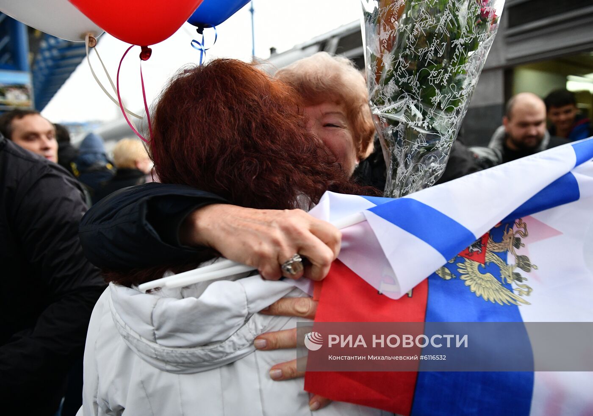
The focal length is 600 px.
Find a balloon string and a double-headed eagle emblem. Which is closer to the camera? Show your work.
Balloon string: pixel (120, 98), depth ~ 96.7 cm
Double-headed eagle emblem: pixel (500, 268), depth ~ 77.2 cm
Comparison: 77.2 < 96.7
Closer to the camera: double-headed eagle emblem
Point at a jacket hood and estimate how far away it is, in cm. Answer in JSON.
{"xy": [195, 321], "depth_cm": 69.5}
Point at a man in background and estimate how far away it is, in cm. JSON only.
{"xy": [520, 130], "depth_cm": 226.3}
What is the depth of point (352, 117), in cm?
115.1
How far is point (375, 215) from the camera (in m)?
0.738
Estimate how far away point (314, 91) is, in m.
1.111
